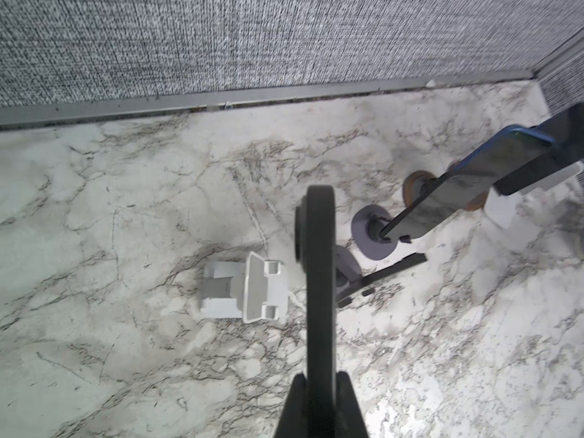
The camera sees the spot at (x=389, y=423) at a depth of 15.2 inches.
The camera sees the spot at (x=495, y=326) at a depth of 18.5 inches.
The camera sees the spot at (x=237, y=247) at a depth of 15.6 inches.
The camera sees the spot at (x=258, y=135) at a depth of 17.4 inches.
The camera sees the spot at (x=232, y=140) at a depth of 17.0 inches.
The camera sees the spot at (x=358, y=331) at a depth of 16.0 inches.
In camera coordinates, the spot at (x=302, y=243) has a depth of 3.0 inches.
